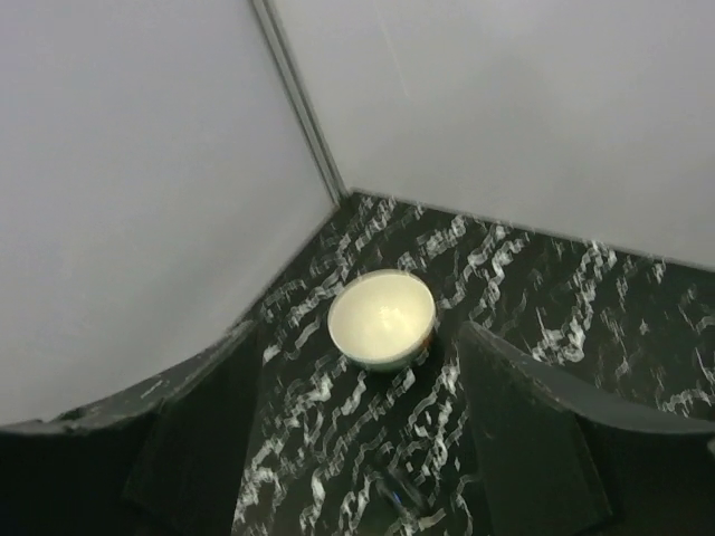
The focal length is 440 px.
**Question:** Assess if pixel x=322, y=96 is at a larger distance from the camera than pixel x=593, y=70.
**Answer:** Yes

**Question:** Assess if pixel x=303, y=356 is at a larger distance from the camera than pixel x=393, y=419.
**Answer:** Yes

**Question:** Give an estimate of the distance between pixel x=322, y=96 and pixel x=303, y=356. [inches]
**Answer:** approx 18 inches

